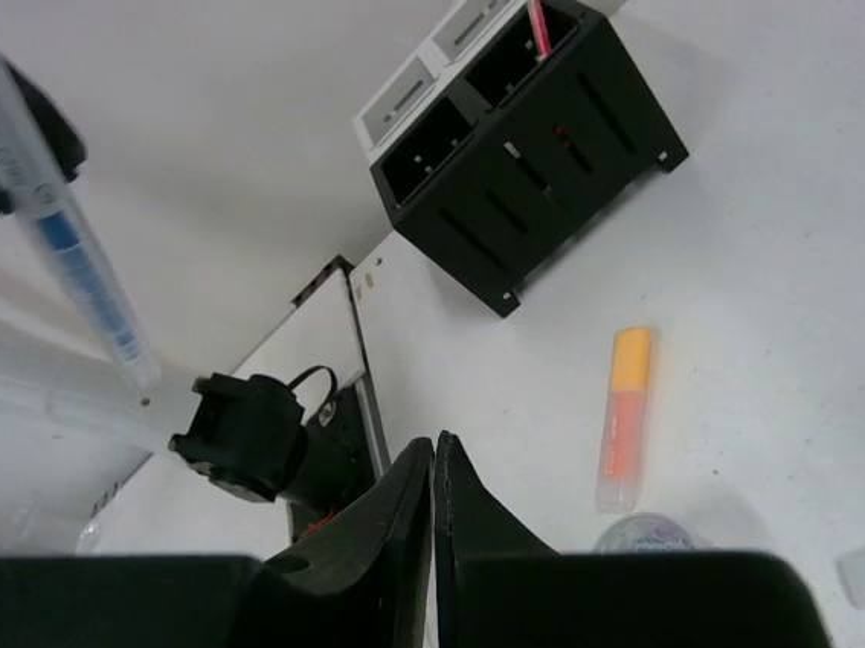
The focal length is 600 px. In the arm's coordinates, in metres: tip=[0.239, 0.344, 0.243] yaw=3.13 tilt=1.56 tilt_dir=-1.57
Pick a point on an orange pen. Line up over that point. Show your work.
Orange pen: pixel (632, 343)
Going straight down, the gripper lands at: (436, 447)
Gap right in the image ≈ -0.008 m, after correcting for the viewing angle (in raw pixels, the point is right of the landing spot)
Gap up in the image ≈ 0.173 m
Image right, in the arm's axes = (cos(yaw), sin(yaw)) = (cos(3.13), sin(3.13)) = (-1.000, 0.012)
Image up, in the arm's axes = (-sin(yaw), cos(yaw)) = (-0.012, -1.000)
Move = gap right × image right + gap up × image up = -0.008 × (-1.000, 0.012) + 0.173 × (-0.012, -1.000) = (0.006, -0.173) m
New position = tip + move = (0.239, 0.344) + (0.006, -0.173) = (0.245, 0.171) m
Distance to move = √(0.006² + (-0.173)²) = 0.173 m
Lined up to begin with (within 0.02 m)? 0.173 ≥ 0.02, so no
